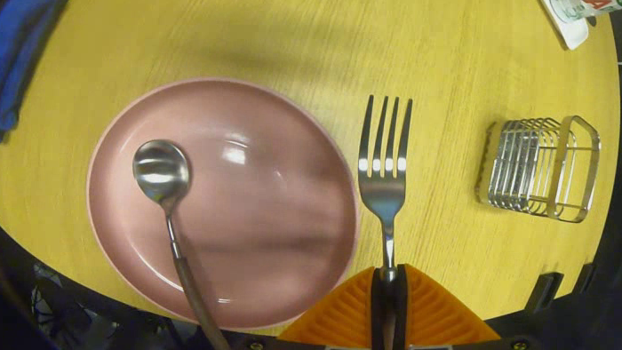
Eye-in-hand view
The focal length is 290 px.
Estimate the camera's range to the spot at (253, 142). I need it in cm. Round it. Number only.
22

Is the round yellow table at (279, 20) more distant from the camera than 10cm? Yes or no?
Yes

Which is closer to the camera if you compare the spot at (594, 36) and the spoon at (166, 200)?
spoon at (166, 200)

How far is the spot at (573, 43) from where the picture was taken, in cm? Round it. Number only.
28

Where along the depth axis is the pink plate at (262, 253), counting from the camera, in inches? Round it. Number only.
9

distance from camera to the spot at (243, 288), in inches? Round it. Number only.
9

